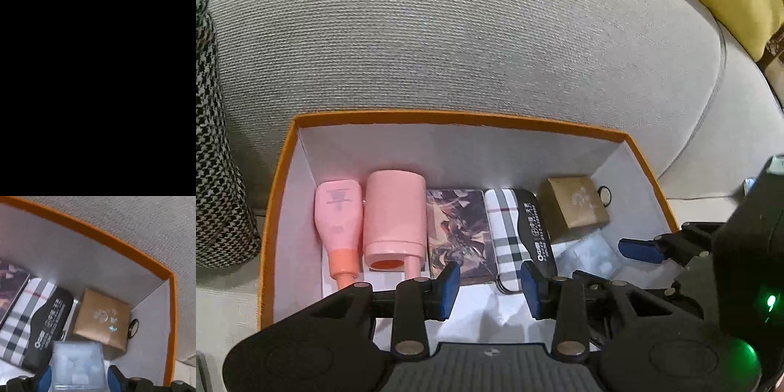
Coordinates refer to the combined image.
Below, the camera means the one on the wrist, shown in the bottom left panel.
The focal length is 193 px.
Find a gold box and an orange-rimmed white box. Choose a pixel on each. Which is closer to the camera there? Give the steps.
Gold box: at (102, 315), depth: about 17.5 cm
Orange-rimmed white box: at (74, 225), depth: about 13.1 cm
Comparison: 13.1 < 17.5
Closer: orange-rimmed white box
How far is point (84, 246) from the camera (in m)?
0.15
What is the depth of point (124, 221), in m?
0.14
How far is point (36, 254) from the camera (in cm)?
16.8
